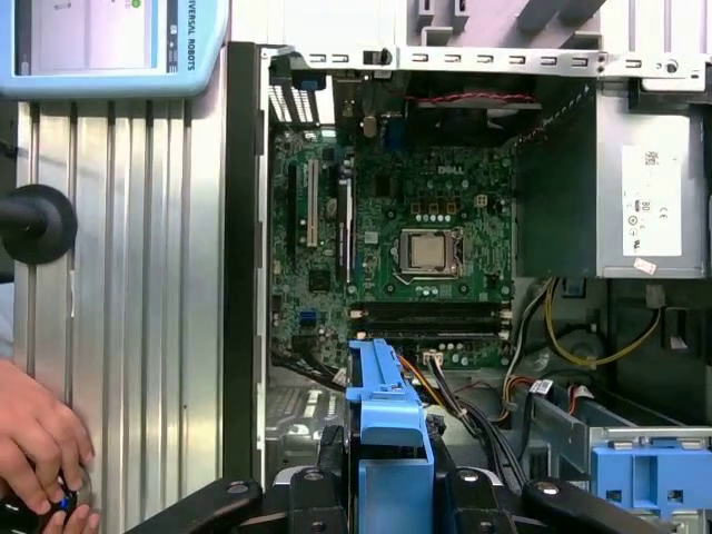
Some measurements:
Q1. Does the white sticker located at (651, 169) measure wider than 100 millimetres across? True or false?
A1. False.

